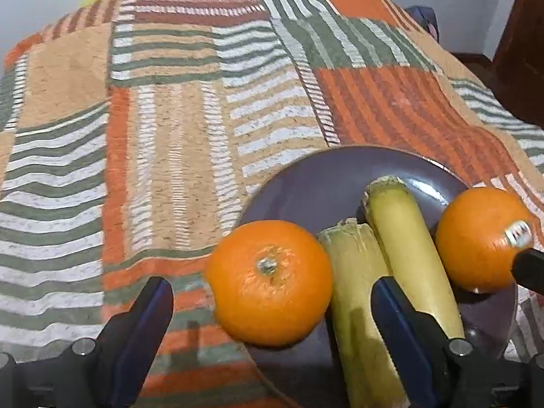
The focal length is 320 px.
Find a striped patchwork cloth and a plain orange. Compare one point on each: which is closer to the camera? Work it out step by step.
Striped patchwork cloth: pixel (167, 120), depth ~ 28.0 cm
Plain orange: pixel (270, 281), depth ~ 14.0 cm
Compare the depths: 14.0 < 28.0
Closer: plain orange
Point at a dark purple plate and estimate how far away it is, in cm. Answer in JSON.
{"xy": [315, 184], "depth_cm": 21.9}
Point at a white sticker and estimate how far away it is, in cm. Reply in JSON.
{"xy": [519, 234], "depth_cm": 14.1}
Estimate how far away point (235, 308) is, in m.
0.139
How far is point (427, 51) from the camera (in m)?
0.404
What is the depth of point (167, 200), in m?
0.223
